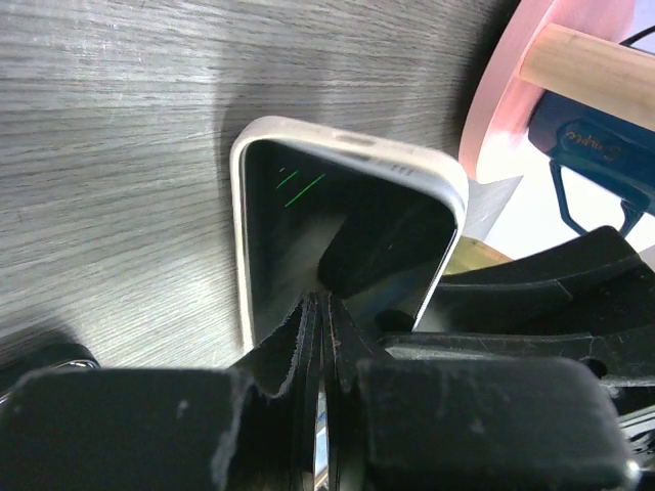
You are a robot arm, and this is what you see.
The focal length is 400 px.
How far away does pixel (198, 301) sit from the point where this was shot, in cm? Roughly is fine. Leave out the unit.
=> 16
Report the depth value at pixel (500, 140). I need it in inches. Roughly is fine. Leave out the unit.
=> 11
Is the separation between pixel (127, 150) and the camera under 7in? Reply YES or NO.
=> YES
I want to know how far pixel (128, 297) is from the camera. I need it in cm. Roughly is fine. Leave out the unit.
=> 13
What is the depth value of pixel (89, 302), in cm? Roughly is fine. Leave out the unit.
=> 12
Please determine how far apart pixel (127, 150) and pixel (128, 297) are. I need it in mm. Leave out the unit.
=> 53
